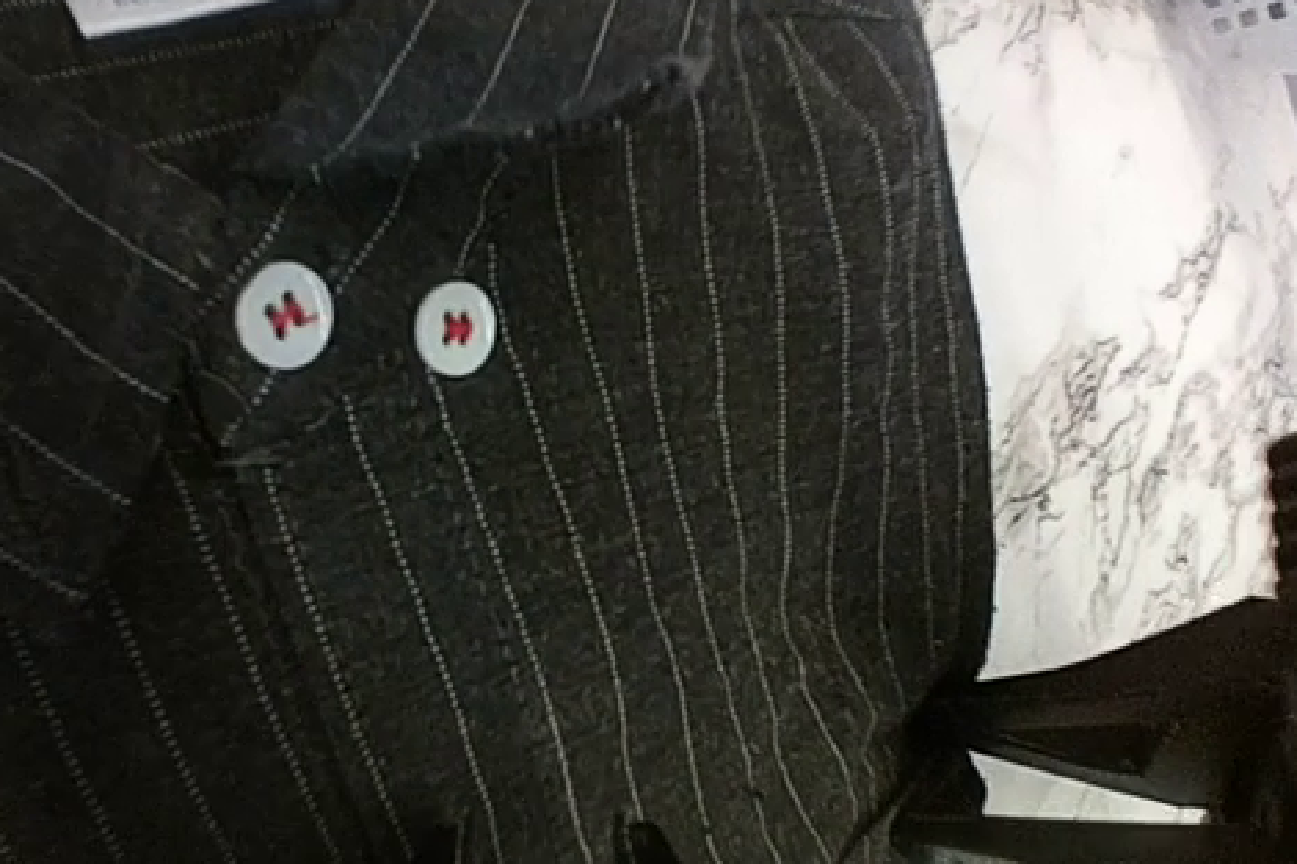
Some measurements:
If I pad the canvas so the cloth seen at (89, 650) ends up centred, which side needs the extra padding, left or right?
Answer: left
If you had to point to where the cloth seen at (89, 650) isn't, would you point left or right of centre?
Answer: right
